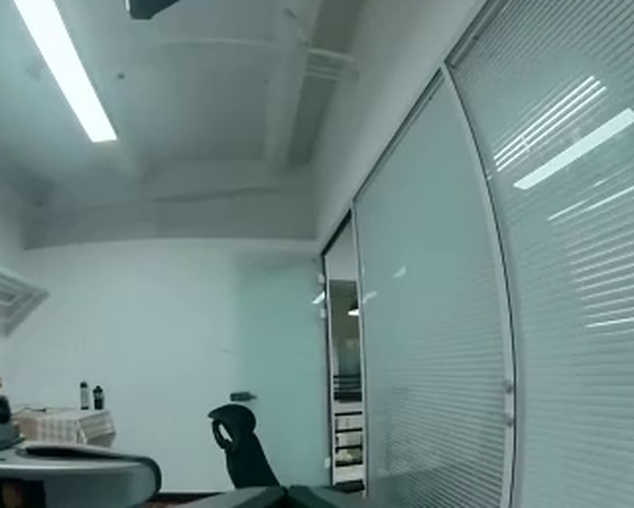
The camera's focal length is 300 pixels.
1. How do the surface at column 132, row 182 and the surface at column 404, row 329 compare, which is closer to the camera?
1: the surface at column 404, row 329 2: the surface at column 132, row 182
1
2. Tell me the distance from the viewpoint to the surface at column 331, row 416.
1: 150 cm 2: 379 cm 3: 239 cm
3
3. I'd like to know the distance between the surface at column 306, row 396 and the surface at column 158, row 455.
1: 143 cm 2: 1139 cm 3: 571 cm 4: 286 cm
1
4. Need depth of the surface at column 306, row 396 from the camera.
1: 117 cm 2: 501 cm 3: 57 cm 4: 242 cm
4
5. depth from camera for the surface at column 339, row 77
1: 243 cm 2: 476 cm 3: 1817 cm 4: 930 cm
1
